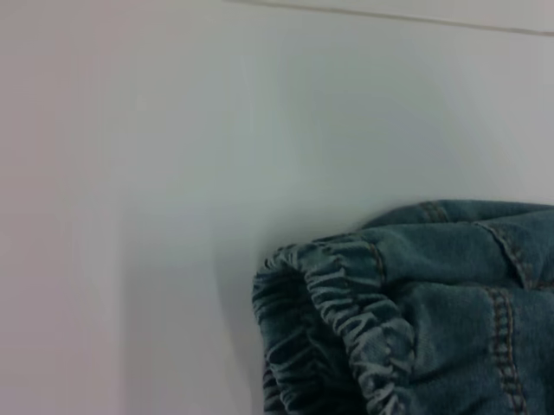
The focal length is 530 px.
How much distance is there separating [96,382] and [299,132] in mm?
161

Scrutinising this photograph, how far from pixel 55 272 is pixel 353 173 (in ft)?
0.516

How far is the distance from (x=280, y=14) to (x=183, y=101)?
95mm

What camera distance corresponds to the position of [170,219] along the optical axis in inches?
9.60

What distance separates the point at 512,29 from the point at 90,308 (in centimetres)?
34.9

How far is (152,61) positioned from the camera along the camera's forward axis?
280 mm

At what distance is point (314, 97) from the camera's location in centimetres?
30.4

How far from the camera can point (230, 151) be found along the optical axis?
0.886 feet

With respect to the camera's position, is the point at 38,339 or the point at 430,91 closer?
the point at 38,339

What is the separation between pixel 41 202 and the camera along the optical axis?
229 millimetres

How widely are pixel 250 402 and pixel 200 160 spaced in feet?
0.382

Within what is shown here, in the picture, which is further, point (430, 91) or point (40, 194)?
point (430, 91)

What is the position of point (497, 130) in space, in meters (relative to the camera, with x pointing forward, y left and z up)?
(0.336, -0.143, 0.050)

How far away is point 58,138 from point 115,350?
4.01 inches

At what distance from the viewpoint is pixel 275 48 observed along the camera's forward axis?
311 mm

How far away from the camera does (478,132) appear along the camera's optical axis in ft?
1.085

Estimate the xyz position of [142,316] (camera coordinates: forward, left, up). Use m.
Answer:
(0.221, 0.054, -0.045)

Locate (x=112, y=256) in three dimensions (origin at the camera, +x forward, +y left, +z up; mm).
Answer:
(228, 69, -20)

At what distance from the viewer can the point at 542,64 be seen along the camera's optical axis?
38.1 cm

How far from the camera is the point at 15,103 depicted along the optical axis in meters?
0.246

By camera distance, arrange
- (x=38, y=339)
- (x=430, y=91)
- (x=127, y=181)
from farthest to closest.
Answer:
1. (x=430, y=91)
2. (x=127, y=181)
3. (x=38, y=339)

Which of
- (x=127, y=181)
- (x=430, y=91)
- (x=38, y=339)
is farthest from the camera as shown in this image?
(x=430, y=91)
